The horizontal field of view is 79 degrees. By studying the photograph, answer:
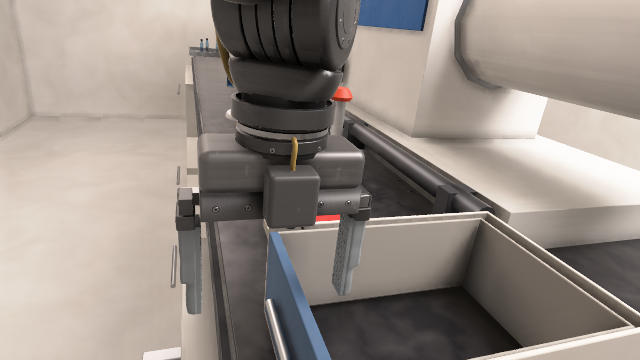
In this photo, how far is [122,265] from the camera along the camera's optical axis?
6.166 feet

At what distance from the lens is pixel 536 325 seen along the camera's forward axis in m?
0.430

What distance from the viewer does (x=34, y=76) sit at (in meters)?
3.890

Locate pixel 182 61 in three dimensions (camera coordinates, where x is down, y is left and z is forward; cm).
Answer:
(-130.4, 151.3, 424.6)

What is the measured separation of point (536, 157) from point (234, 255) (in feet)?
2.566

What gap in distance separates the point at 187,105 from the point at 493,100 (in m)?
2.023

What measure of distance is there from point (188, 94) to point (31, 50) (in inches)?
97.40

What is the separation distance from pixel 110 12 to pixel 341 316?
4.417 m

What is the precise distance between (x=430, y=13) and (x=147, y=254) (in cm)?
174.9

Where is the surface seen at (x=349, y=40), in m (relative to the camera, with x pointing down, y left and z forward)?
(-0.086, -0.018, 0.238)

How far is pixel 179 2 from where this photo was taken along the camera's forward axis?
4.022 meters

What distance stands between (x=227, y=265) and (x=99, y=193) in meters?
2.405

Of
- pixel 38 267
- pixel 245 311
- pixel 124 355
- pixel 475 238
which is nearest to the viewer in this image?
pixel 245 311

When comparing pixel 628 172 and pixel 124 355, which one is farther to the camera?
pixel 124 355

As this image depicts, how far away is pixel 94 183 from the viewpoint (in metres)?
2.687

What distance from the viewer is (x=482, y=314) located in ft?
1.663

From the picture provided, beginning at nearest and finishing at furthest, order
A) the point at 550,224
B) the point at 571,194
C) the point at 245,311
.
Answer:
the point at 245,311, the point at 550,224, the point at 571,194

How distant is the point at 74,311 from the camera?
61.92 inches

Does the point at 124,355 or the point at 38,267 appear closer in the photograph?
the point at 124,355

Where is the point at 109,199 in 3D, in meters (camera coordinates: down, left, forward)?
(0.126, 1.359, 2.492)

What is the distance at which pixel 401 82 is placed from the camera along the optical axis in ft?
3.449

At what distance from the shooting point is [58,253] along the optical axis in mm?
1916

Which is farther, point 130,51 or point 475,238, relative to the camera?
point 130,51
